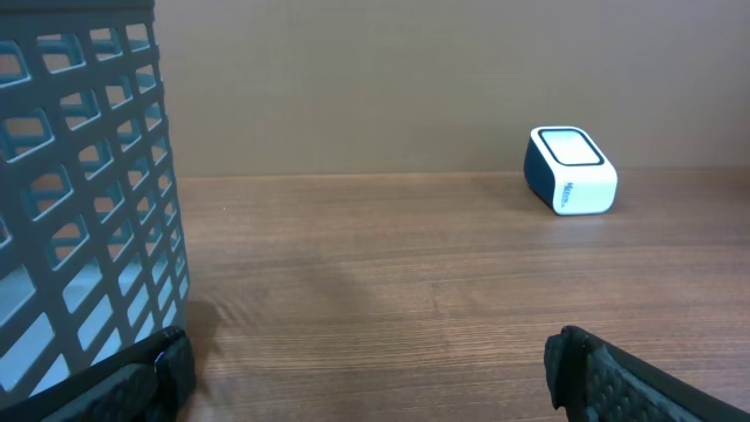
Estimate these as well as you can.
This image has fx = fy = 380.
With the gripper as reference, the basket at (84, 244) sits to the left.
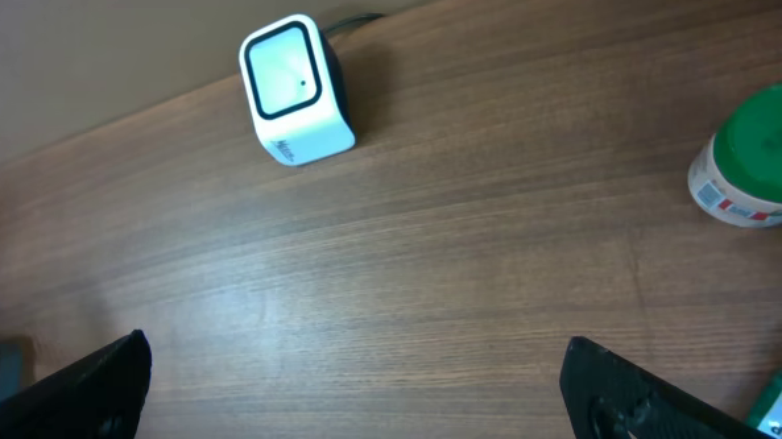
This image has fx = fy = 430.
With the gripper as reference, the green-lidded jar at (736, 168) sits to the right.
